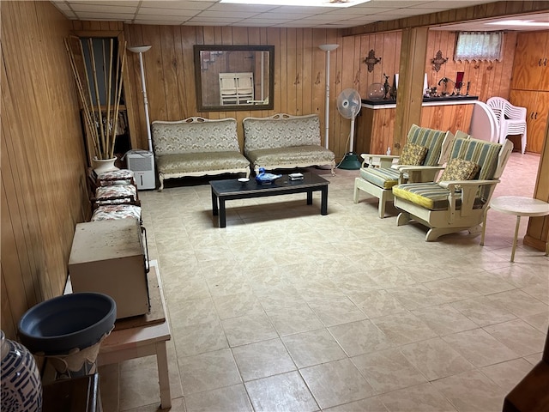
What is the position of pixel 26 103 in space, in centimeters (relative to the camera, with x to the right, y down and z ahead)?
(-126, -52, 216)

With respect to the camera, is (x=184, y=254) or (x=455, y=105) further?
(x=455, y=105)

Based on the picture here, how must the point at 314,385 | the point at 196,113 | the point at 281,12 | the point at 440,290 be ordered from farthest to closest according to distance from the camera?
the point at 196,113
the point at 281,12
the point at 440,290
the point at 314,385

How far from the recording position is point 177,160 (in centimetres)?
551

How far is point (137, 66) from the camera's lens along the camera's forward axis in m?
5.62

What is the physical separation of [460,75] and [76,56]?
6.07m

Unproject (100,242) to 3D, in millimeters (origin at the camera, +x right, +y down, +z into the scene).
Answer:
(-793, 167, 1937)

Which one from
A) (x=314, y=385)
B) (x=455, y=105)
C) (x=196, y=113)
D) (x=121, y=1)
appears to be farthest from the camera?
(x=455, y=105)

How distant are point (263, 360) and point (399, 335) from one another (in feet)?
2.73

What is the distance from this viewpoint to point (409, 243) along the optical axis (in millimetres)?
3865

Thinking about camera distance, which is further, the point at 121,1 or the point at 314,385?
the point at 121,1

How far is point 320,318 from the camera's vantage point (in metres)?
2.70

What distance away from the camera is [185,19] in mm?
4883

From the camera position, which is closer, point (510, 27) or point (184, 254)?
point (184, 254)

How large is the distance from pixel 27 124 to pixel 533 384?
230 centimetres

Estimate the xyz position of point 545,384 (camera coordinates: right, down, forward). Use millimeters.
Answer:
(532, 348, 830)

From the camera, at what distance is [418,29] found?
497 centimetres

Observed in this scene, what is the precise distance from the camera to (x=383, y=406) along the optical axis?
200 cm

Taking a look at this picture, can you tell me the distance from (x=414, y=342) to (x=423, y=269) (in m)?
1.01

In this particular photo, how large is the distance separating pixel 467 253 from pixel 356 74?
4.01 m

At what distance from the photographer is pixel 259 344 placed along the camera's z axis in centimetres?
246

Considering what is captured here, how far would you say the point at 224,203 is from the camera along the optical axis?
13.6 ft

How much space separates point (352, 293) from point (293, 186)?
1667 millimetres
